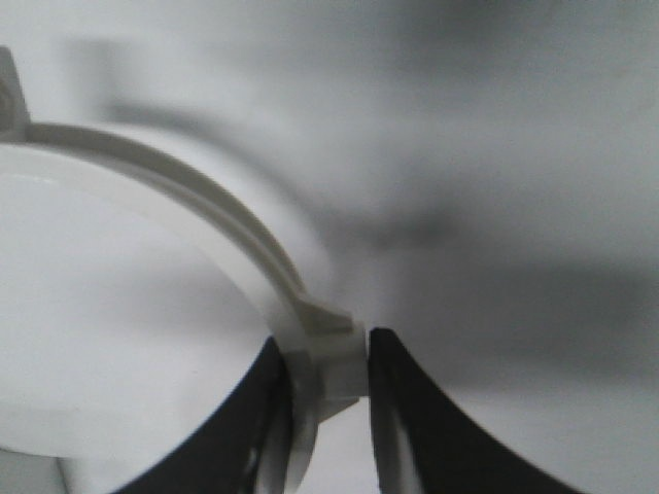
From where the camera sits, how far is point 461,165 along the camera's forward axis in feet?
0.448

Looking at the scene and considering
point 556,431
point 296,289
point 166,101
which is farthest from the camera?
point 556,431

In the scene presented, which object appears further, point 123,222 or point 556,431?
point 556,431

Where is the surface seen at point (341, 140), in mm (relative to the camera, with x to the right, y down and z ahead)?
(4, -25, 134)

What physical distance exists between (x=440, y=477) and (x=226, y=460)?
0.091 feet

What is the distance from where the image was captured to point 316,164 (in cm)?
13.7

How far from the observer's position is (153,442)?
0.171 metres

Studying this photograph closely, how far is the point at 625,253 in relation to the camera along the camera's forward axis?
0.145 meters

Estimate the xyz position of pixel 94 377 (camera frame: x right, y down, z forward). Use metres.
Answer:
(-0.074, 0.045, 0.162)

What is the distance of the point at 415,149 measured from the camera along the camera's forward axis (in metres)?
0.135

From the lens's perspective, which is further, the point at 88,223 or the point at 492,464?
the point at 88,223

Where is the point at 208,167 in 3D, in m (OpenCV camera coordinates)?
(-0.032, -0.018, 0.137)

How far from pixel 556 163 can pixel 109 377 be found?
148 mm

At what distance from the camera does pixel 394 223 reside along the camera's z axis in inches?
5.62

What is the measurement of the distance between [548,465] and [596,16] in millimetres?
141

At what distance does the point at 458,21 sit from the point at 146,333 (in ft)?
0.408

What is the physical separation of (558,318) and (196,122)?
119 millimetres

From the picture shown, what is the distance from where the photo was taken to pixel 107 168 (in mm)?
92

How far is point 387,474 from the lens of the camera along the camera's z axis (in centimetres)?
6.9

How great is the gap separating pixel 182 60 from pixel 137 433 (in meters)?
0.121

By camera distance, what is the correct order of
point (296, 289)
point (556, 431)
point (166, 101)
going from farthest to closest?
point (556, 431), point (166, 101), point (296, 289)

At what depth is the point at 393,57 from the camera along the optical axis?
5.00 inches

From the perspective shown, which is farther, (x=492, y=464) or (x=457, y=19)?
(x=457, y=19)
